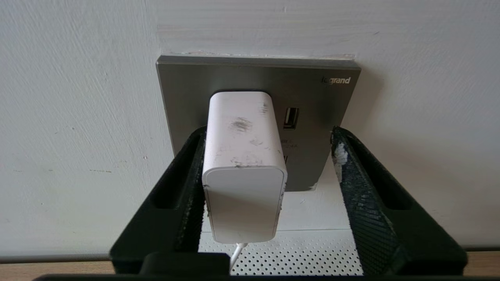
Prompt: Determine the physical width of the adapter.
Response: Approximately 2.7cm

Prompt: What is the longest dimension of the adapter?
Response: Approximately 6.6cm

